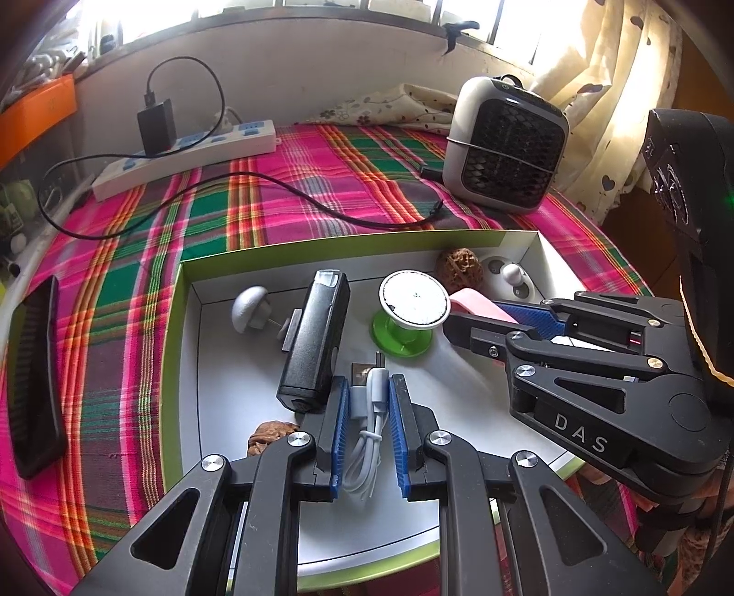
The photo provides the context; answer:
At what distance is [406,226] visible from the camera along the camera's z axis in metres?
0.210

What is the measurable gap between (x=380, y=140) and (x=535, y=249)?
0.272 metres

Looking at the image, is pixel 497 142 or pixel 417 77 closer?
pixel 497 142

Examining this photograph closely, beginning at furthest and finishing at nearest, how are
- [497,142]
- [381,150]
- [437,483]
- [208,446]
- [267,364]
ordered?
[381,150] → [497,142] → [267,364] → [208,446] → [437,483]

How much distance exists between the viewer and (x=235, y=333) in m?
0.139

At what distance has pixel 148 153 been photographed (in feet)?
0.740

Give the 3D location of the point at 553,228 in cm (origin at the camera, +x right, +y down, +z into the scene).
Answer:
(22.1, -9.9, 27.0)

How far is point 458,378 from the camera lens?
140mm

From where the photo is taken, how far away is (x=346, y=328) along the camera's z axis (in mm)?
150

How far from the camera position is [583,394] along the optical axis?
7.0cm

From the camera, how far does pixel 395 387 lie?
0.353 feet

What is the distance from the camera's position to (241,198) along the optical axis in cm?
21.5

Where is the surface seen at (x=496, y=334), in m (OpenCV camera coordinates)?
(0.060, 0.010, 0.120)

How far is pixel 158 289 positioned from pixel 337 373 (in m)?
0.130

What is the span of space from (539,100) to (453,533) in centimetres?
30.1

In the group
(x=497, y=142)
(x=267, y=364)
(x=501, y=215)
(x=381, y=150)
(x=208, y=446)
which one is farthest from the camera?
(x=381, y=150)

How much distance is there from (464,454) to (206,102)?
52.6cm

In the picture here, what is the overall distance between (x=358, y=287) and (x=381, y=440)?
3.49 inches

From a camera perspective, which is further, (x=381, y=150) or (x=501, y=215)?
(x=381, y=150)

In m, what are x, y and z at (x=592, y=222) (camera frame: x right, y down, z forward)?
(0.354, -0.140, 0.322)

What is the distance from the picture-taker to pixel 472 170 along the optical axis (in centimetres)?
22.5

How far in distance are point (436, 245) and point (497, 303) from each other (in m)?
0.051

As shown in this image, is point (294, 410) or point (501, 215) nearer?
point (294, 410)
